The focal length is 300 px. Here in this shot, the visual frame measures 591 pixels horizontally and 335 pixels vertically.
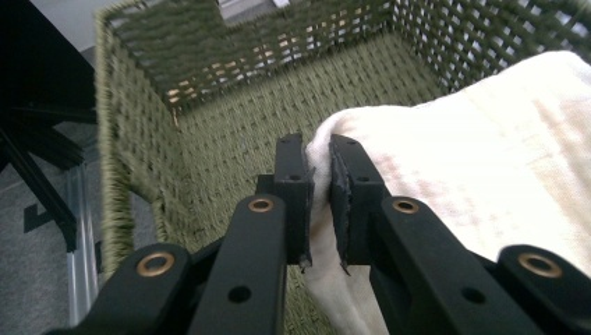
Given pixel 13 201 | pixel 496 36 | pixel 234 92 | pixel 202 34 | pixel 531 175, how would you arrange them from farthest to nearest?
pixel 13 201
pixel 234 92
pixel 202 34
pixel 496 36
pixel 531 175

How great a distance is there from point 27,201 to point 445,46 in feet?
4.471

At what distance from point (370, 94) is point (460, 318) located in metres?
0.260

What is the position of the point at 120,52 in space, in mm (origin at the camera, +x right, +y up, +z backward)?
(-132, 87, -226)

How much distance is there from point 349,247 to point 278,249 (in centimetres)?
3.1

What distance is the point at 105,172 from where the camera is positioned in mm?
149

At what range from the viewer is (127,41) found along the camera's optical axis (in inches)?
9.42

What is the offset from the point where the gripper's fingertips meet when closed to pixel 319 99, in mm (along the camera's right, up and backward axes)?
(13, 67, -179)

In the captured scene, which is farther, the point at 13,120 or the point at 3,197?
the point at 3,197

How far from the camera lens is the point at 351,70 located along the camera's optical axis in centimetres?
30.3

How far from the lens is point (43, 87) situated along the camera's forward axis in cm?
93.3

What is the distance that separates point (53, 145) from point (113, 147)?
1127 millimetres

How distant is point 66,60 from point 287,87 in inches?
37.87

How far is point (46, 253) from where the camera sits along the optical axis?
0.958 metres

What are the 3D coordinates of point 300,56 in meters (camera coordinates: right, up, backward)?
(0.005, 0.117, -0.318)

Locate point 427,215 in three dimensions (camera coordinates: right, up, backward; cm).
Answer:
(3.1, -1.1, -7.1)

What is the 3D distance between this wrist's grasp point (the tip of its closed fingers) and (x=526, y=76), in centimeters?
9.6

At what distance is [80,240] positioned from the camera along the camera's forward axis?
0.961m

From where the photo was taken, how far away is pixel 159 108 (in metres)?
0.269

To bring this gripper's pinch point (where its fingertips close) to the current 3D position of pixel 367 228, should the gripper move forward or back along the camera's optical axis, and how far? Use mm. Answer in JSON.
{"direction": "back", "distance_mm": 28}

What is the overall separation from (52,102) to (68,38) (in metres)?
0.493

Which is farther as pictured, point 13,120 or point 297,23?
point 13,120

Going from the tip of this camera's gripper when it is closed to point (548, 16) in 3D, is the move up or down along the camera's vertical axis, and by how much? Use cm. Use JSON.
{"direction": "up", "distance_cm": 8.6}

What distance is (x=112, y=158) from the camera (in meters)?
0.156

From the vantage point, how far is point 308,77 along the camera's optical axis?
30.7 cm

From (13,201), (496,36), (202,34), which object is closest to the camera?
(496,36)

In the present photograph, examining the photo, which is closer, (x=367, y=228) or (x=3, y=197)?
(x=367, y=228)
